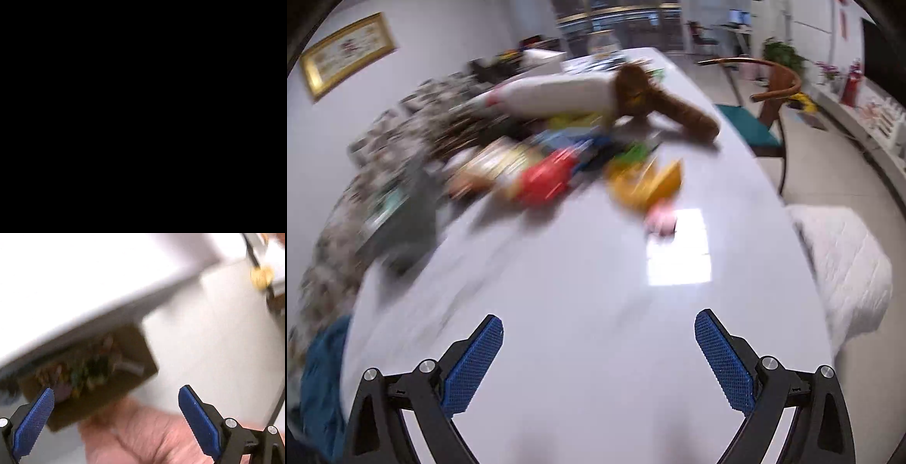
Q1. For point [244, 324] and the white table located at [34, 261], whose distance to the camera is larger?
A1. point [244, 324]

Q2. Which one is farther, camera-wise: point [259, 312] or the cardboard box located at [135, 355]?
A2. point [259, 312]

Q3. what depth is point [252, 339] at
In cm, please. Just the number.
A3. 146.2

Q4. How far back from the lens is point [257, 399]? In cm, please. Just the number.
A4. 149.1

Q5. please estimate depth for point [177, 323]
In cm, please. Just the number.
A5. 102.0

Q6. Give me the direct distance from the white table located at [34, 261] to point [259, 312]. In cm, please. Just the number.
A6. 216.5

